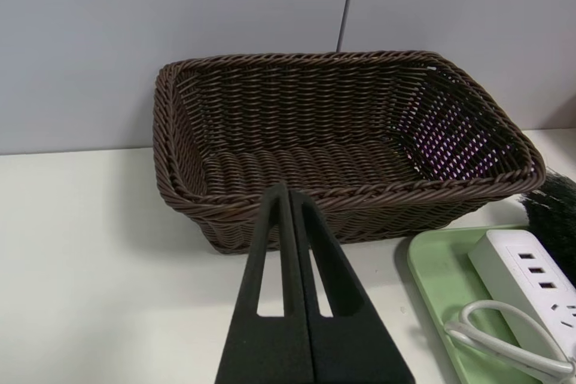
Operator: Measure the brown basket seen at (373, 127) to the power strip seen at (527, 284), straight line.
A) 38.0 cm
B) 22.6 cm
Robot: B)
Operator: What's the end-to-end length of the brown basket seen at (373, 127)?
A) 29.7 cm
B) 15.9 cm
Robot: A)
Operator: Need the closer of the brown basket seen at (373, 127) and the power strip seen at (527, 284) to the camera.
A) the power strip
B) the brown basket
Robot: A)
